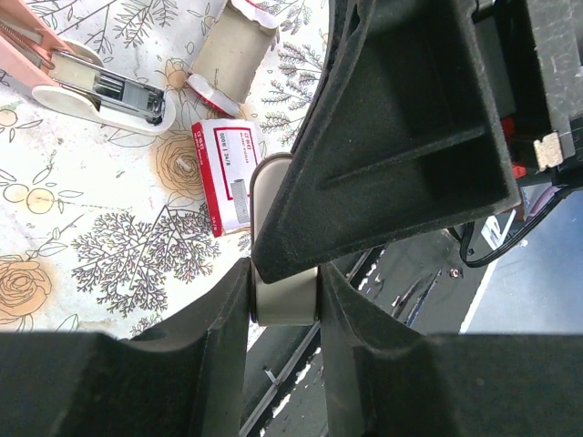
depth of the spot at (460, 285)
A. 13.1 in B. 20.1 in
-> A
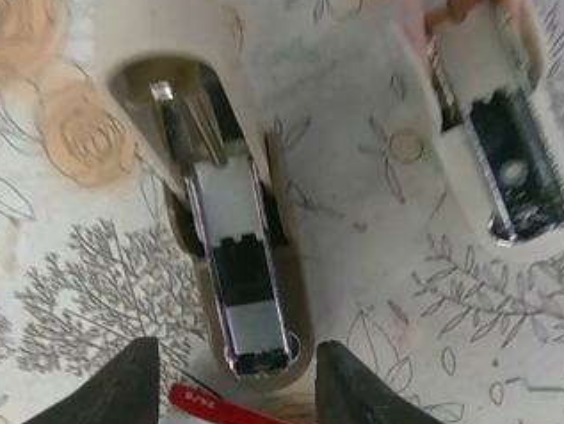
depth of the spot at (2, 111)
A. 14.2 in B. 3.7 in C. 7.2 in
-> C
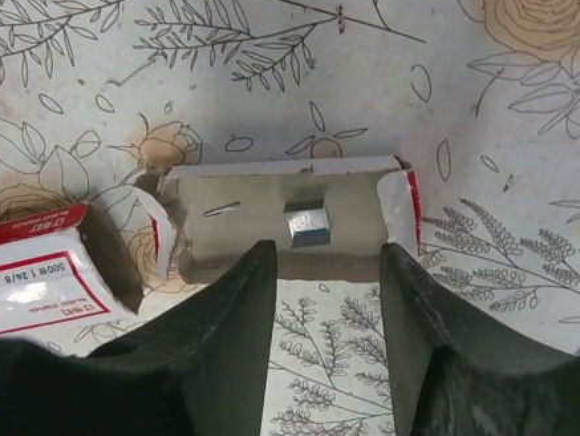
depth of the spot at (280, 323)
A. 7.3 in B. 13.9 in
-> A
